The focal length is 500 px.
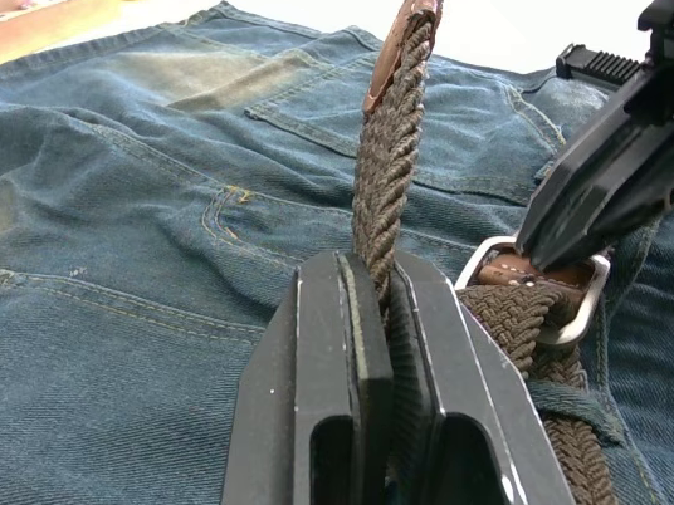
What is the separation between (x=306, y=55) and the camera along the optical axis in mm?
421

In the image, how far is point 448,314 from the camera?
0.071 m

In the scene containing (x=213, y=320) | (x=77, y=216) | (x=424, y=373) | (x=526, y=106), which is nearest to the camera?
(x=424, y=373)

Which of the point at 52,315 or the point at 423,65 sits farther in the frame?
the point at 52,315

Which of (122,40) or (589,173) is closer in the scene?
(589,173)

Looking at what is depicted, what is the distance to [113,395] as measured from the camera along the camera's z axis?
17.7 cm

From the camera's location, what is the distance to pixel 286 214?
24.0 centimetres

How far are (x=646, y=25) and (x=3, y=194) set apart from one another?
31.1 cm

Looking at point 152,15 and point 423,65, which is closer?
point 423,65

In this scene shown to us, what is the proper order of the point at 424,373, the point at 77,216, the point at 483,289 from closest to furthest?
the point at 424,373, the point at 483,289, the point at 77,216

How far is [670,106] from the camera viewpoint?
16.2cm

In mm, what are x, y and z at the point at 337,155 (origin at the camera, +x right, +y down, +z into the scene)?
(0, -58, 296)

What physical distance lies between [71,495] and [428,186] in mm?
207

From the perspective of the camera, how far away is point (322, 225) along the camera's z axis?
0.232 metres

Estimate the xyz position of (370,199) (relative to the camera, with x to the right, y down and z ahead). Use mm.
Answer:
(6, -10, 90)

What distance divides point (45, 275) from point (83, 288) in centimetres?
2.4

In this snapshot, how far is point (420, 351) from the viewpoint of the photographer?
0.066m

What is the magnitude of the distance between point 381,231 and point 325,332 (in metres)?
0.021

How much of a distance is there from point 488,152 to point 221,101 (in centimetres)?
19.3

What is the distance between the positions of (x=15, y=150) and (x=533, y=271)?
29.6 cm

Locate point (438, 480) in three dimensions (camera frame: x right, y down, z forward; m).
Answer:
(0.013, 0.029, 0.062)

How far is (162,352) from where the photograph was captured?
7.51 inches

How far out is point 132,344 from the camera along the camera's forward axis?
0.637 feet
